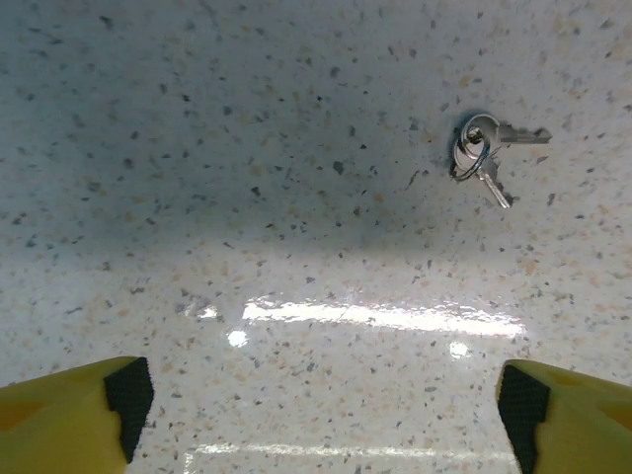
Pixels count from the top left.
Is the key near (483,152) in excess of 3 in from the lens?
yes

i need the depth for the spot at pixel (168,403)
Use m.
0.147

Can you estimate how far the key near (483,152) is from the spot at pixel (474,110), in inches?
0.5

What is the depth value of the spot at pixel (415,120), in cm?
12.1

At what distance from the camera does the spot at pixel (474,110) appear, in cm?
12.1

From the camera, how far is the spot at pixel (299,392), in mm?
147

